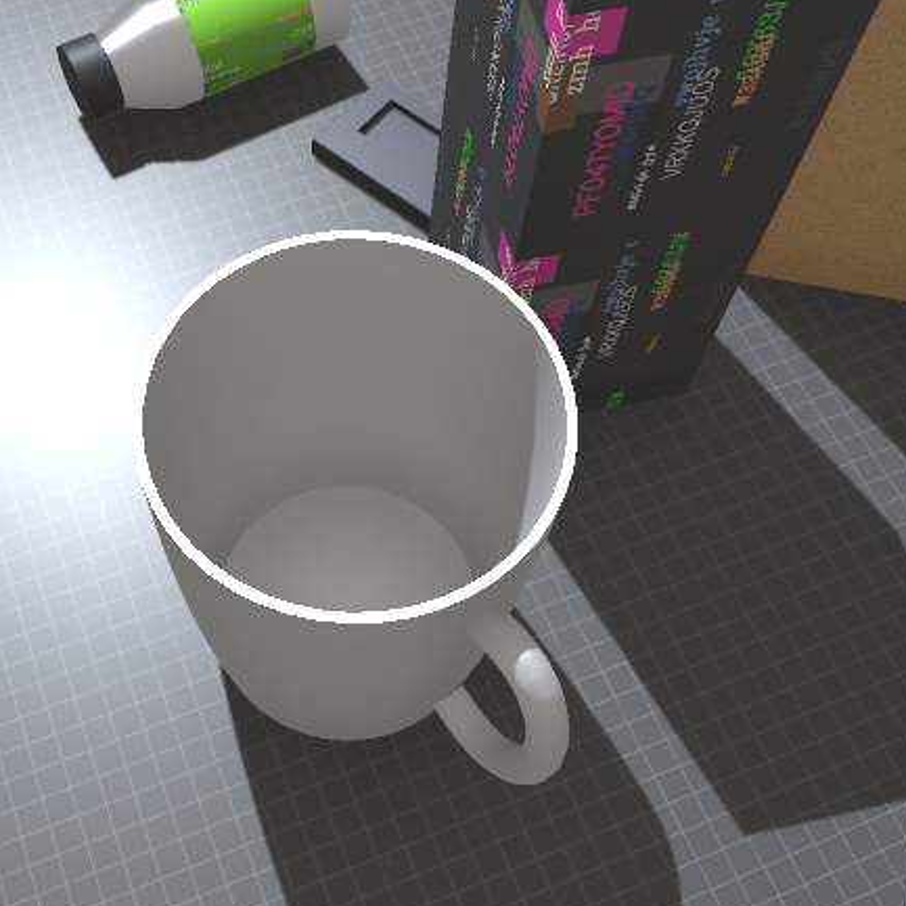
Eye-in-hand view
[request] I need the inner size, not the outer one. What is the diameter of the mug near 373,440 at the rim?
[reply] 10 cm
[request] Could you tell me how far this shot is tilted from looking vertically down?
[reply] 27°
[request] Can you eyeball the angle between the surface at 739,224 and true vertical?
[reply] 0°
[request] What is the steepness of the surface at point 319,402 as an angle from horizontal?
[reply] 85°
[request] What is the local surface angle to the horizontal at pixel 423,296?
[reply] 89°
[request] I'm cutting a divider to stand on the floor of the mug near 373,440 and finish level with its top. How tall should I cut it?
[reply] 12 cm
